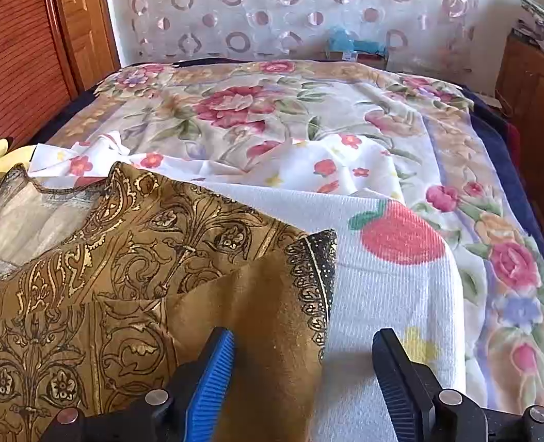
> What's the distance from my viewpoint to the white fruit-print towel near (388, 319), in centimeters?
Somewhere near 12.9 centimeters.
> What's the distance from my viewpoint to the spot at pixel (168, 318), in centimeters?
Somewhere near 13.3 centimeters.
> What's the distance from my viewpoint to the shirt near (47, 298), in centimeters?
Somewhere near 14.5 centimeters.
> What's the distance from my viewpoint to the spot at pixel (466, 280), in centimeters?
Somewhere near 42.6 centimeters.
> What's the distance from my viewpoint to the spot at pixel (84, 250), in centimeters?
Somewhere near 16.6 centimeters.
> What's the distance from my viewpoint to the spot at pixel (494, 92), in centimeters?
Somewhere near 146.4 centimeters.
